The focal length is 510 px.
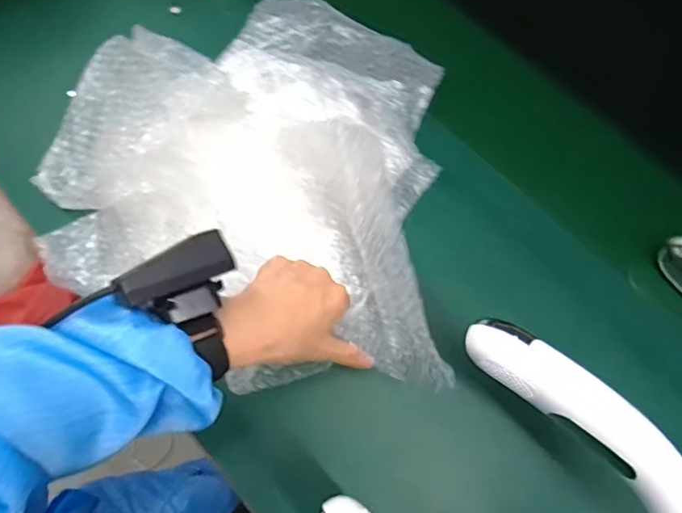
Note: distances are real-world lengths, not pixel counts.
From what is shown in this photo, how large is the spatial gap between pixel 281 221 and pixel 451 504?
310 millimetres

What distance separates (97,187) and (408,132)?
1.001 feet

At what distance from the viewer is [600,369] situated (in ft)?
1.814

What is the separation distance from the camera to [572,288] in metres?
0.560

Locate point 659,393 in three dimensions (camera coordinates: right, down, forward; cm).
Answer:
(31.9, 13.7, 52.6)

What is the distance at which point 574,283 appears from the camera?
0.559m

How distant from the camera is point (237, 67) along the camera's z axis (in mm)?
508

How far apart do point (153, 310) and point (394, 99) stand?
353mm

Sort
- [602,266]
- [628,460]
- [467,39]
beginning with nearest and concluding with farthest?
[628,460] → [602,266] → [467,39]

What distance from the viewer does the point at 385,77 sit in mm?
547

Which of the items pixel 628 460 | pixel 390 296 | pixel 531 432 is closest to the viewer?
pixel 628 460

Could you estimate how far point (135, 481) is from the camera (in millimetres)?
469

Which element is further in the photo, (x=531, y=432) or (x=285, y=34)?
(x=285, y=34)

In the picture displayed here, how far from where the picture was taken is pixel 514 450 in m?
0.466

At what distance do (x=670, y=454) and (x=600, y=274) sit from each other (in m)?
0.263

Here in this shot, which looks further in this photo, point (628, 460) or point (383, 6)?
point (383, 6)

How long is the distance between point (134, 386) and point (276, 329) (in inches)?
4.00

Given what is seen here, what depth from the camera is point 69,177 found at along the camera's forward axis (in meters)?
0.510

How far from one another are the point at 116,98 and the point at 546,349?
450 millimetres

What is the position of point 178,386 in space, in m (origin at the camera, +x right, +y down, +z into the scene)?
(-0.088, 0.070, 0.278)

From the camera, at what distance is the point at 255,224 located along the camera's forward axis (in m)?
0.455

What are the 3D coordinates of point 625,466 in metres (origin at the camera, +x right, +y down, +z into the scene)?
(0.175, 0.129, 0.325)

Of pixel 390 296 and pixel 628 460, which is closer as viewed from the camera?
pixel 628 460
